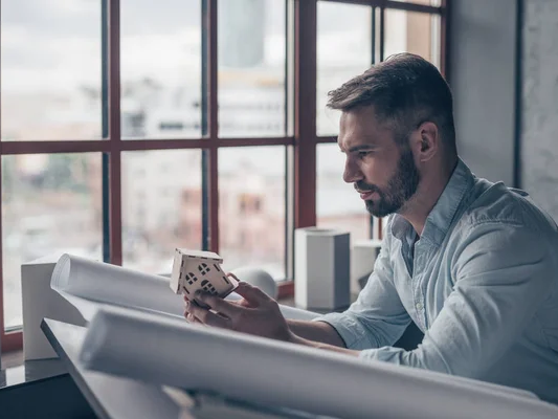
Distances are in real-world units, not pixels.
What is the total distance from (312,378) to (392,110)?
83 cm

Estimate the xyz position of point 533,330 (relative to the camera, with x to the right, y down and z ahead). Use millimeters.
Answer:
(441, 209, 1308)

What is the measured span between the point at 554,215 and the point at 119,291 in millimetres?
1801

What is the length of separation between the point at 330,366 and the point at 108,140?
52.6 inches

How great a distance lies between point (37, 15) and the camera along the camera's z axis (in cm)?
175

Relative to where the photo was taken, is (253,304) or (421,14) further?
(421,14)

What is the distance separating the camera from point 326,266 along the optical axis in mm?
2130

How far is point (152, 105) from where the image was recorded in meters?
1.97

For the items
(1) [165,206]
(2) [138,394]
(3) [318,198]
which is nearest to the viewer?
(2) [138,394]

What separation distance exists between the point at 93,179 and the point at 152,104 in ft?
0.84

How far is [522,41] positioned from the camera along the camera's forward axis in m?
2.61

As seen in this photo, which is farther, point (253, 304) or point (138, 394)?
point (253, 304)

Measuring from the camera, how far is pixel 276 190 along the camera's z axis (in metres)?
2.30

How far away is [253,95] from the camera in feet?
7.24

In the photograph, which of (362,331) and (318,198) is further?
(318,198)

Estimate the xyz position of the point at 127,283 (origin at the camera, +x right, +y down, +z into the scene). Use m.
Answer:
(-0.25, 0.12, 1.25)

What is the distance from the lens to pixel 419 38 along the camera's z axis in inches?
106

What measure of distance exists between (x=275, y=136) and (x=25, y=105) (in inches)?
30.4

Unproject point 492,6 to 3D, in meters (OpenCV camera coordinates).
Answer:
(0.75, -0.71, 2.66)

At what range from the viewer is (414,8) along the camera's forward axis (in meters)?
2.60

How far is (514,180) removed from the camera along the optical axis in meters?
2.66

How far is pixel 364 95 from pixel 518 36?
1438 millimetres

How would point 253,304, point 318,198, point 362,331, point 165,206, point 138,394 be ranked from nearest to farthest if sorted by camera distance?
point 138,394, point 253,304, point 362,331, point 165,206, point 318,198
